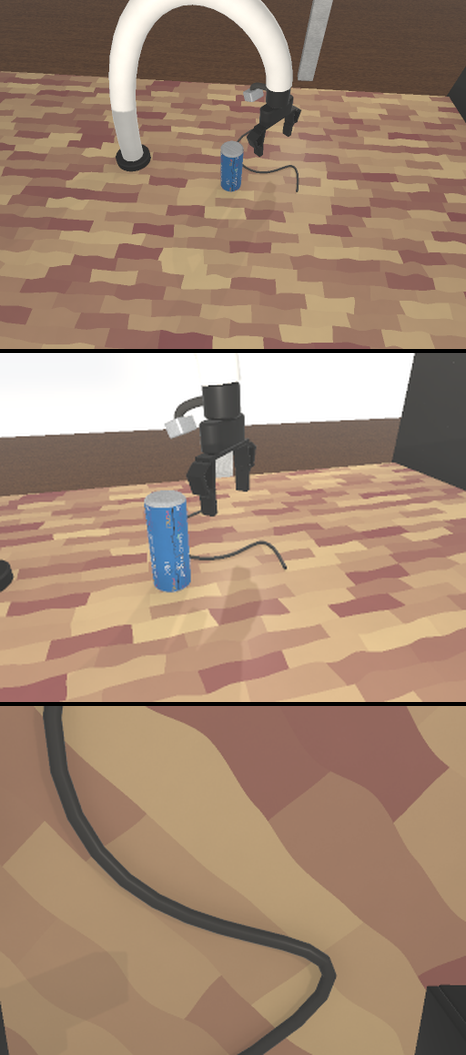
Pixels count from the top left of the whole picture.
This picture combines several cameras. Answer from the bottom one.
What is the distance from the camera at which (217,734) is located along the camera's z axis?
17.9cm

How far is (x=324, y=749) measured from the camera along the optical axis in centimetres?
18.4

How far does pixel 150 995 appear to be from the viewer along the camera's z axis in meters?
0.217

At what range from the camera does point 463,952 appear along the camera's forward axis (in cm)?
22.0

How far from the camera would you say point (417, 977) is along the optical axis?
22.3cm

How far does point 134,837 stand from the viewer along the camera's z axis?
7.51 inches

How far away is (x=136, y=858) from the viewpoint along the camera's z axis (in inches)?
7.63

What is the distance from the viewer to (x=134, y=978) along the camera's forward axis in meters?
0.213

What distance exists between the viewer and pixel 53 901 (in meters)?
0.198
